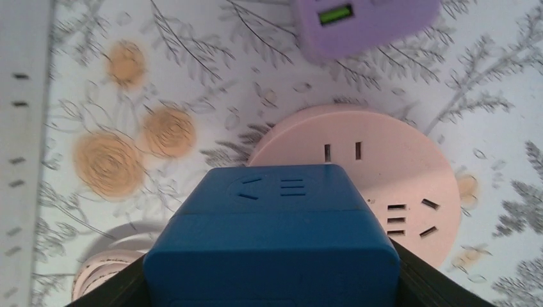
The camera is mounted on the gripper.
<question>What distance is the spot at (440,38) from the camera at? I need it in centimetres.</question>
<answer>12.6 cm.</answer>
<question>How far are the spot at (33,269) and the spot at (232,102) from each other? I need it in centimetres.</question>
<answer>16.5 cm.</answer>
<question>How far apart, point to point, are the spot at (380,118) and the spot at (352,110)? I need it in centimetres.</question>
<answer>1.2 cm.</answer>
<question>When you look at this photo, can you tell me which of the two, the spot at (165,261) or the spot at (232,102), is positioned farther away from the camera that took it?</question>
<answer>The spot at (232,102).</answer>
<question>What's the z-distance of the spot at (352,110) from the camera? I need it in centimetres.</question>
<answer>11.5 cm.</answer>
<question>The spot at (33,269) vs the spot at (380,118), which is nearer the lens?</question>
<answer>The spot at (380,118).</answer>
<question>How far back from the lens is the spot at (44,24)? I need it in centimetres.</question>
<answer>12.7 cm.</answer>
<question>What's the distance between the spot at (44,24) and the spot at (440,38)? I need it in centimetres.</question>
<answer>18.4 cm.</answer>
